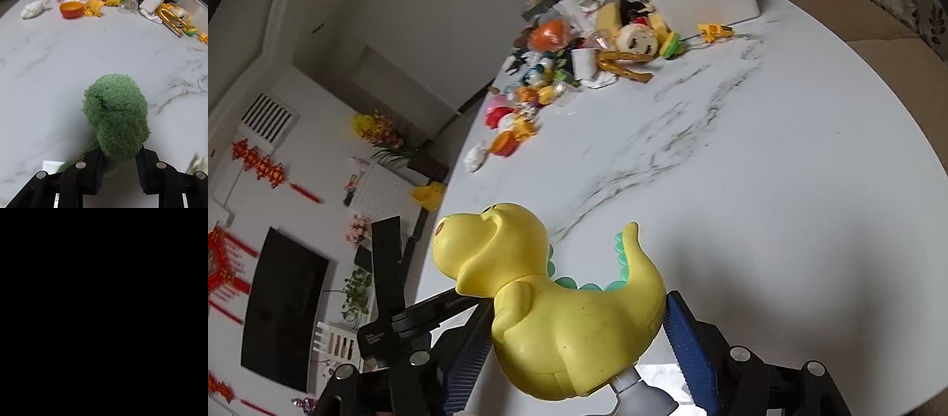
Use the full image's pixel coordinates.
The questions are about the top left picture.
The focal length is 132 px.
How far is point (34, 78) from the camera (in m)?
0.143
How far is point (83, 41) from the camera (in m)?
0.188
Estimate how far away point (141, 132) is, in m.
0.094
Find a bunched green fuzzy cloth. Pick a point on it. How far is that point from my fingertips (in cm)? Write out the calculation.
Where the fingertips would meet: pixel (121, 143), depth ≈ 13.1 cm
Bunched green fuzzy cloth: pixel (116, 118), depth ≈ 9.1 cm
Ahead = object depth - fingertip depth = 9.1 - 13.1 = -4.0 cm
Right of the fingertips ≈ -0.3 cm
Down from the fingertips ≈ -2.8 cm
Straight-line distance = √(ahead² + right² + down²) = √((-4.0)² + (-0.3)² + (-2.8)²) = 4.9 cm
